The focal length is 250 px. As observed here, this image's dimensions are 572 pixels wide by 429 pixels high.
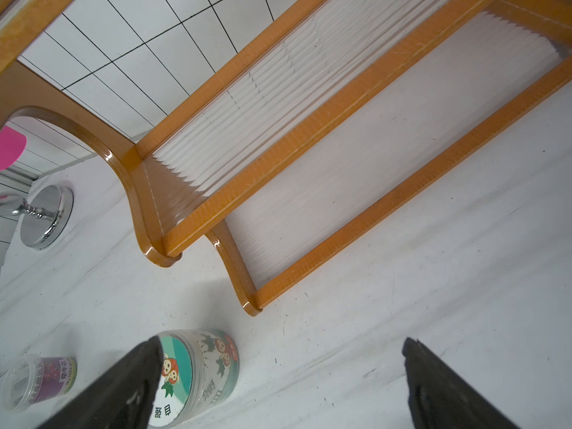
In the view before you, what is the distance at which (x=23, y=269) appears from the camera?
1.826 feet

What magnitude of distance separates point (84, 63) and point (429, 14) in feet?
1.79

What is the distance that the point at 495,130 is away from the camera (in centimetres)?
29.2

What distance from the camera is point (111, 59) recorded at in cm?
43.8

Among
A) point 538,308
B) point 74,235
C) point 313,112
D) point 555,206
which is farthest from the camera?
point 74,235

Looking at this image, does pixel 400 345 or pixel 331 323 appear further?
pixel 331 323

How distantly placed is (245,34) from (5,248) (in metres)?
0.81

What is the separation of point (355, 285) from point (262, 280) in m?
0.12

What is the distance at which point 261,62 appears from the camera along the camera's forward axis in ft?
0.83

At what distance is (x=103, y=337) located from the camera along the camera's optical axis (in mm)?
408

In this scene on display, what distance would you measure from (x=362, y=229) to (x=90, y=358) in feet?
1.54

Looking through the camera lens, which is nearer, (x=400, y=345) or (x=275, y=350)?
(x=400, y=345)

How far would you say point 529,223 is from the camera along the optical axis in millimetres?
260

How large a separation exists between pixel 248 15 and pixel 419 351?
1.523ft

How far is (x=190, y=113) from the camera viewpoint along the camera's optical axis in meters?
0.27

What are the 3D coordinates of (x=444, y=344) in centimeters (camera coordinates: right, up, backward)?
(15.6, -12.0, -25.2)

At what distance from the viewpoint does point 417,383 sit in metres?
0.09

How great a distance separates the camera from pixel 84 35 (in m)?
0.40

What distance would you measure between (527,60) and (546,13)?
0.05 m

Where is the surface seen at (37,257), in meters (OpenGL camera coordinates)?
(-0.562, -0.090, -0.553)

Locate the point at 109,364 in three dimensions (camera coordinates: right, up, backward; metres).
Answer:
(-0.276, -0.219, -0.386)

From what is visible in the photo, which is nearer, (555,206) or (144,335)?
(555,206)

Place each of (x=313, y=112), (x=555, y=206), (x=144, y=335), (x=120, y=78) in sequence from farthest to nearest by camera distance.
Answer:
(x=120, y=78)
(x=144, y=335)
(x=555, y=206)
(x=313, y=112)
